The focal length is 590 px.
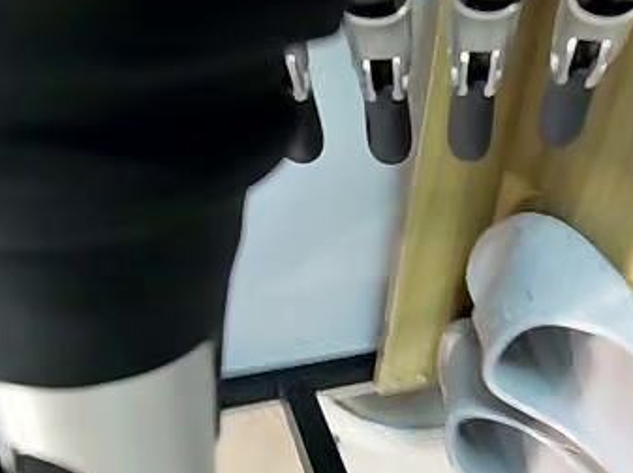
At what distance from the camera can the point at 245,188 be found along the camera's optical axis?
0.061 m

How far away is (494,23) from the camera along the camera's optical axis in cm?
12.4

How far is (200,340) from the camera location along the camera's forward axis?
0.060m

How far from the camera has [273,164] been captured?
6.4 centimetres

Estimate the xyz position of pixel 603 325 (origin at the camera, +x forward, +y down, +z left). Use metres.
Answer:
(0.288, 0.045, -0.147)

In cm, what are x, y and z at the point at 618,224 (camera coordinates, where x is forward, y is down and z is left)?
(33.3, -0.7, -17.7)

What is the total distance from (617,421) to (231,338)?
0.267 m

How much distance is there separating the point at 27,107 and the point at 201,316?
2.4cm

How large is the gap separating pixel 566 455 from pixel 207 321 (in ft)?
1.108

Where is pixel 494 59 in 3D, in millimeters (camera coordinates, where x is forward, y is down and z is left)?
(141, -42, -43)

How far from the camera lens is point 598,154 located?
348 millimetres

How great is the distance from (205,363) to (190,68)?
0.030m

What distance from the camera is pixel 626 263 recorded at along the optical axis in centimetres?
32.8

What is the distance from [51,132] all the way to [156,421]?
0.030 metres

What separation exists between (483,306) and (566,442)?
3.71 inches

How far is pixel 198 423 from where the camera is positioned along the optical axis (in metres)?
0.064

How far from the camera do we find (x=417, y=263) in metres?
0.423

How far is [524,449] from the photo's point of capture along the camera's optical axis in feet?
1.220
